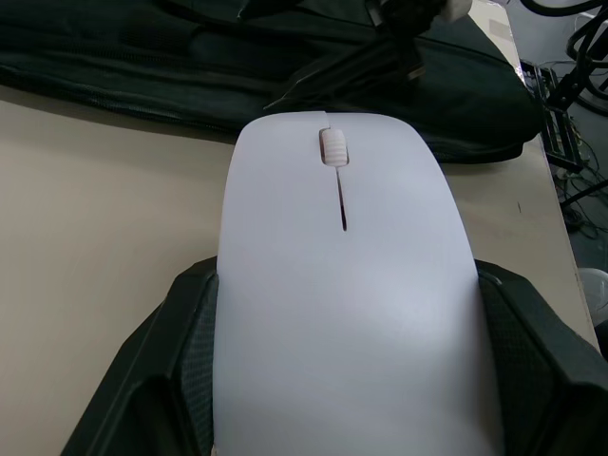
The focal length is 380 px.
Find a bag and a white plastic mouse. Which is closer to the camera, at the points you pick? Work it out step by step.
Bag: at (165, 61), depth ≈ 21.9 cm
White plastic mouse: at (353, 351), depth ≈ 7.1 cm
Compare the depths: 7.1 < 21.9
Closer: white plastic mouse
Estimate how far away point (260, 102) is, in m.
0.221
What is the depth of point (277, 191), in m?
0.092
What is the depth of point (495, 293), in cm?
7.4
